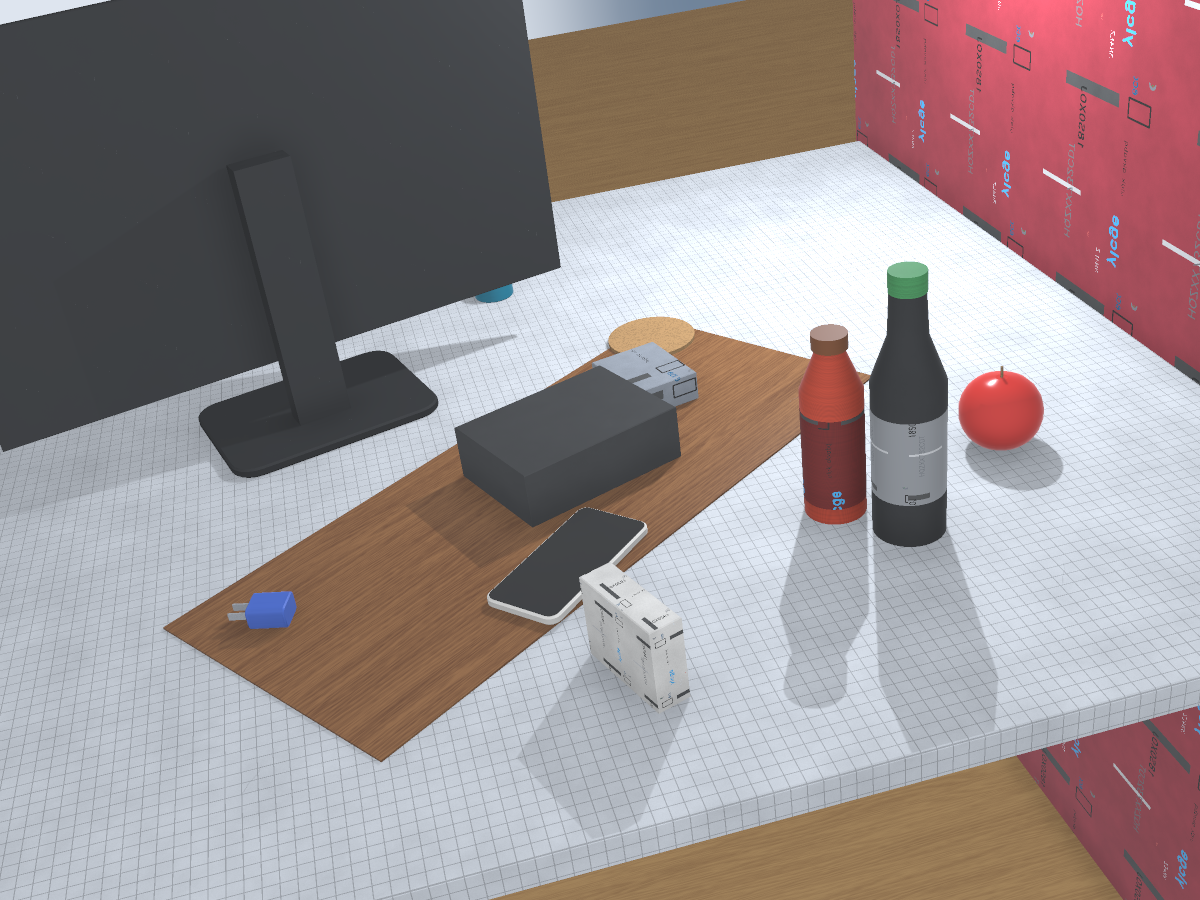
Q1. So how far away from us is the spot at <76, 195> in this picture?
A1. 1.24 m.

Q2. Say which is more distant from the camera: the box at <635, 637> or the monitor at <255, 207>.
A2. The monitor.

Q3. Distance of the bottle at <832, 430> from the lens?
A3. 1.12 m.

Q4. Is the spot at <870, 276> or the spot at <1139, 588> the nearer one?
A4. The spot at <1139, 588>.

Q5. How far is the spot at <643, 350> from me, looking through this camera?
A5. 1.41 m.

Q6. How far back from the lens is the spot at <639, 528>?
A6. 1.18 m.

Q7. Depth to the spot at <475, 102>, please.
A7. 1.39 m.

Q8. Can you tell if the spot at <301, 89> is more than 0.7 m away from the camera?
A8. Yes.

